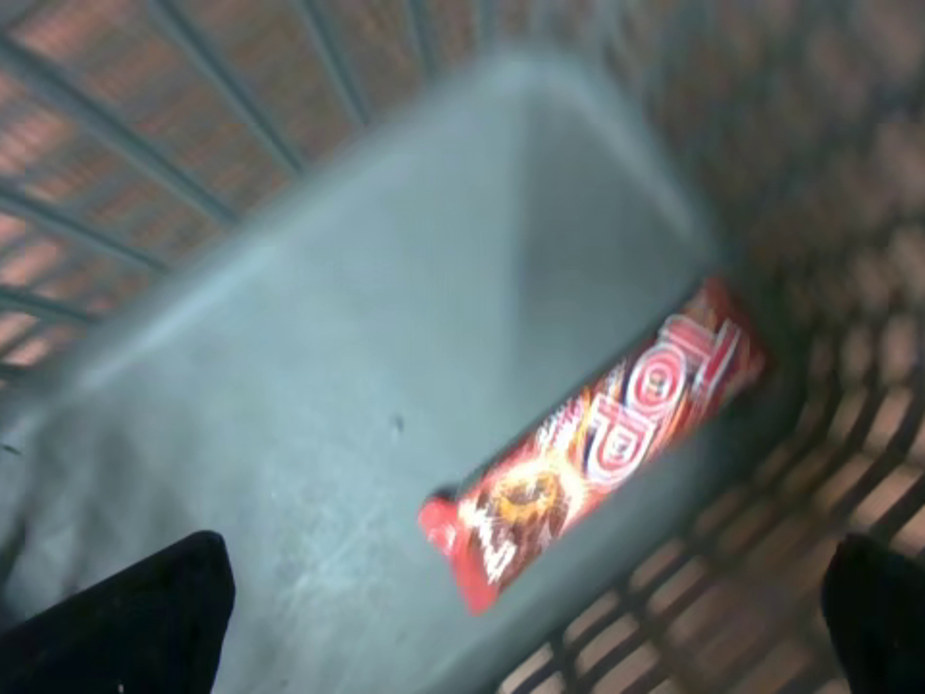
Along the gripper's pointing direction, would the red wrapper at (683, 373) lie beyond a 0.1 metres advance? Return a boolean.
True
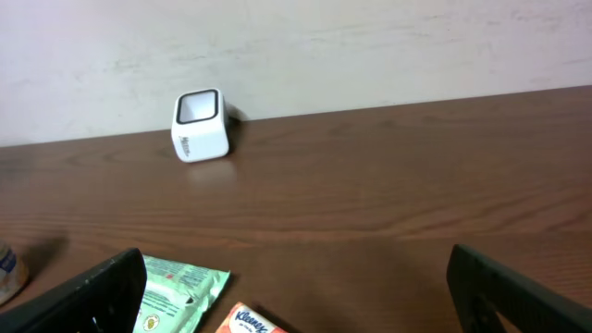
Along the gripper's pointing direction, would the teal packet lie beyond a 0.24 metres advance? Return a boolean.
False
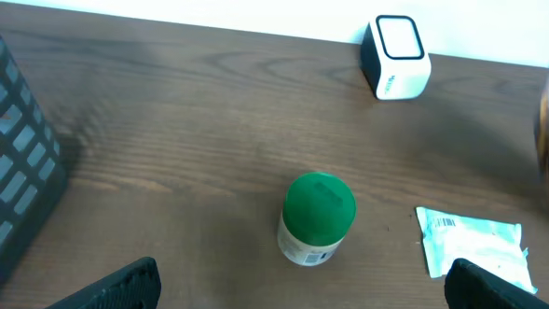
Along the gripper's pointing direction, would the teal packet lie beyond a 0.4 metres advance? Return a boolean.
False
